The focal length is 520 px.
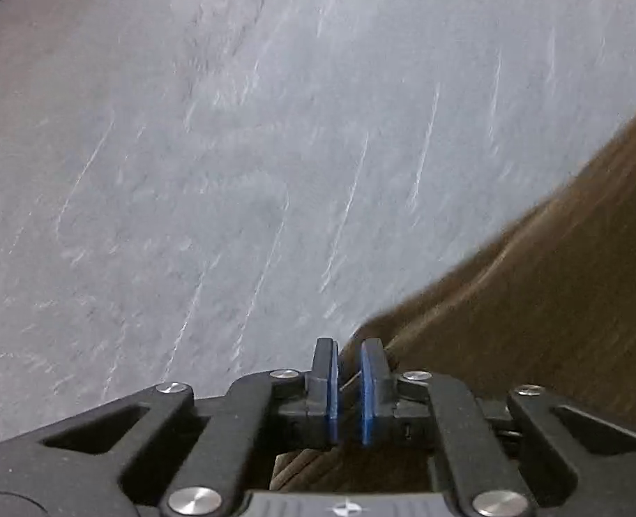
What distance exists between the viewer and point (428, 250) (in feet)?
0.716

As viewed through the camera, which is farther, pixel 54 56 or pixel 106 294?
pixel 54 56

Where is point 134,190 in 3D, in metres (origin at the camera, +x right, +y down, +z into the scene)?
(-0.103, -0.037, 0.279)

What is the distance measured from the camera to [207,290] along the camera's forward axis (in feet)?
0.776

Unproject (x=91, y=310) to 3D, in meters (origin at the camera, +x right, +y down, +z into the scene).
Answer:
(-0.116, 0.028, 0.248)

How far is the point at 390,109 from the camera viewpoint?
0.261 meters

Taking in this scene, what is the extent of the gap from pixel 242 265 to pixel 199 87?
13.5cm

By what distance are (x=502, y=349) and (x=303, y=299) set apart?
89 mm

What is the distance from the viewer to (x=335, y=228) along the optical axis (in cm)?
23.5

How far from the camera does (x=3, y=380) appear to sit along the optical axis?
0.241 m

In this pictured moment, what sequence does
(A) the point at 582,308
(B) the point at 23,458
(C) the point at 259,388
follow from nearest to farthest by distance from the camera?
(B) the point at 23,458 → (C) the point at 259,388 → (A) the point at 582,308

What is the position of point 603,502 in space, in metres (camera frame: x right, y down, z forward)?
(0.038, 0.034, 0.058)

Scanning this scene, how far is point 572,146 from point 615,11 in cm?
12.3

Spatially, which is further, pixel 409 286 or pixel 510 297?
pixel 409 286

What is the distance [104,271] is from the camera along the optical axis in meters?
0.257

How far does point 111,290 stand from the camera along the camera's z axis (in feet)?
0.821

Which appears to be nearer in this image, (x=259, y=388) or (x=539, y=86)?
(x=259, y=388)

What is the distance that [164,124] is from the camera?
0.982 ft

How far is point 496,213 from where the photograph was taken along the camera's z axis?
218 millimetres

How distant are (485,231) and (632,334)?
7.7cm

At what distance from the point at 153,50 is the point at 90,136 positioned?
0.268ft

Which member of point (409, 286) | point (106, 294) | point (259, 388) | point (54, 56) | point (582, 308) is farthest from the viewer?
point (54, 56)

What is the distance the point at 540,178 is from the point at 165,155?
7.89 inches
